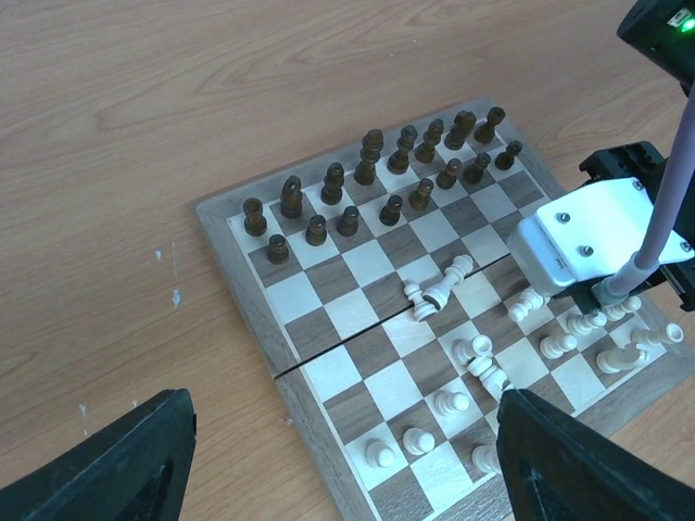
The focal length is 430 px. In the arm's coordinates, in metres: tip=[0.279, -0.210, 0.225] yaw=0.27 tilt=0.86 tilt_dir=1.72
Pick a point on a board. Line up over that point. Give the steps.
Board: at (358, 369)
Where the gripper would land: (306, 438)
Offset right in the picture ≈ 0.034 m
Offset up in the picture ≈ 0.044 m
Picture right, in the arm's axes = (cos(yaw), sin(yaw)) = (cos(0.27), sin(0.27)) = (0.964, 0.267)
Picture up, in the arm's axes = (-sin(yaw), cos(yaw)) = (-0.267, 0.964)
Move = offset right × picture right + offset up × picture up = 0.034 × (0.964, 0.267) + 0.044 × (-0.267, 0.964) = (0.021, 0.051) m
New position = tip + move = (0.279, -0.210) + (0.021, 0.051) = (0.300, -0.159) m
Distance to move = √(0.021² + 0.051²) = 0.055 m
Already lined up (within 0.02 m)? 0.055 ≥ 0.02, so no
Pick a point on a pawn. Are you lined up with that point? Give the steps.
Pawn: at (505, 160)
Where the gripper would land: (306, 438)
Offset right in the picture ≈ 0.159 m
Offset up in the picture ≈ 0.218 m
Picture right, in the arm's axes = (cos(yaw), sin(yaw)) = (cos(0.27), sin(0.27)) = (0.964, 0.267)
Picture up, in the arm's axes = (-sin(yaw), cos(yaw)) = (-0.267, 0.964)
Move = offset right × picture right + offset up × picture up = 0.159 × (0.964, 0.267) + 0.218 × (-0.267, 0.964) = (0.095, 0.253) m
New position = tip + move = (0.279, -0.210) + (0.095, 0.253) = (0.374, 0.043) m
Distance to move = √(0.095² + 0.253²) = 0.270 m
Lined up (within 0.02 m)? 0.270 ≥ 0.02, so no
